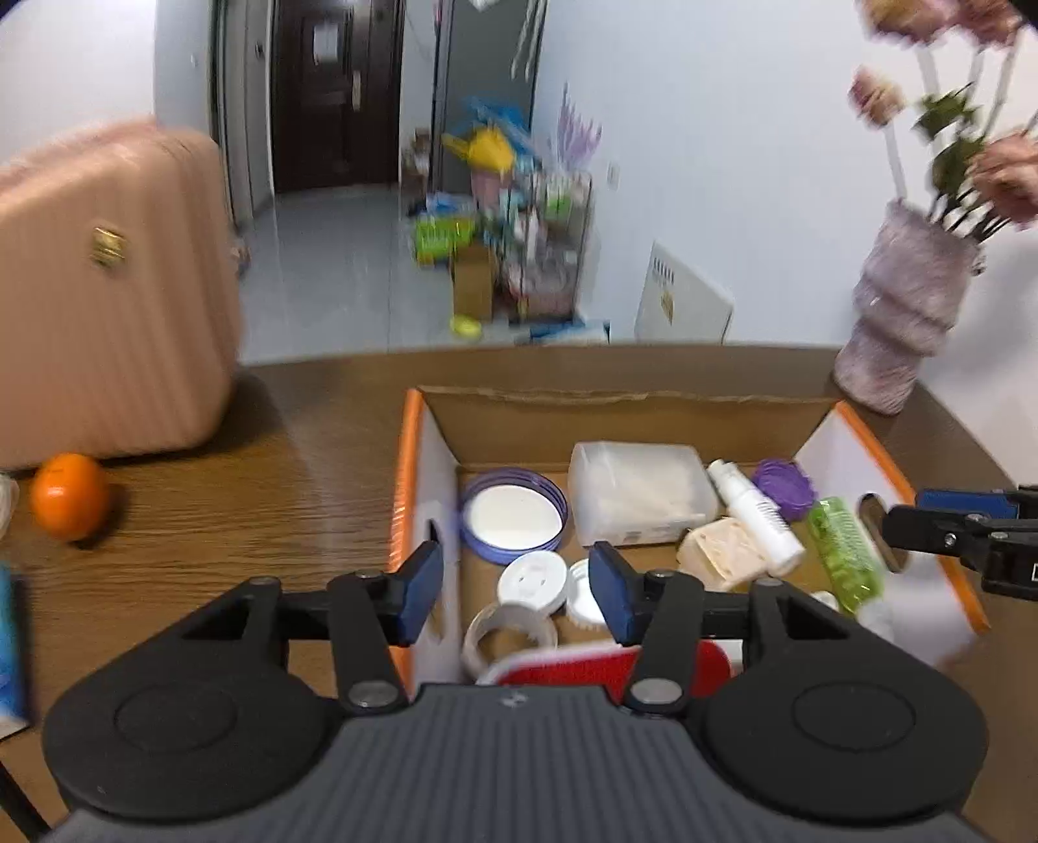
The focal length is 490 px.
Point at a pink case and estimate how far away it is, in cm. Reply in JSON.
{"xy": [120, 332], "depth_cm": 23.3}
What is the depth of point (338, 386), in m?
0.406
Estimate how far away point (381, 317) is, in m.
2.089
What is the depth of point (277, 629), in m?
0.075
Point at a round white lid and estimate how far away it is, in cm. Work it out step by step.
Pixel: (535, 581)
Endpoints: (502, 571), (565, 587)
Apparent size = sqrt((565 - 502)^2 + (587 - 571)^2) = 65 px
Physical size ≈ 3.6 cm
Distance = focal length * physical size / apparent size = 490 * 3.6 / 65 = 27.1 cm
